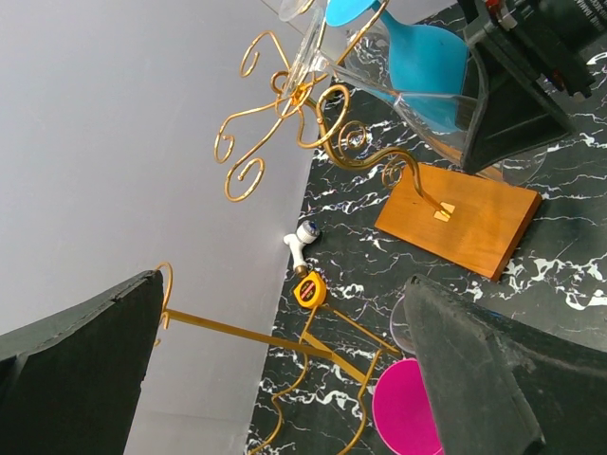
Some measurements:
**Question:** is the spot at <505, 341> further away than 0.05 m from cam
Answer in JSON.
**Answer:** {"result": true}

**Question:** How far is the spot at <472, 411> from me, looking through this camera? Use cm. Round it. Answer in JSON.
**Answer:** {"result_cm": 10}

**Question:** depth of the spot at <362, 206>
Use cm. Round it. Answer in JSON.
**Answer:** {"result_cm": 73}

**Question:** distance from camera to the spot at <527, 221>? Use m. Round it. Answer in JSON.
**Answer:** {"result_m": 0.51}

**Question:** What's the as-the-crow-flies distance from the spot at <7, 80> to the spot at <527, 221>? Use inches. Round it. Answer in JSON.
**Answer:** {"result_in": 28}

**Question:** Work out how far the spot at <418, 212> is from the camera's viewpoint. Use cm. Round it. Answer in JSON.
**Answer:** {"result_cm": 62}

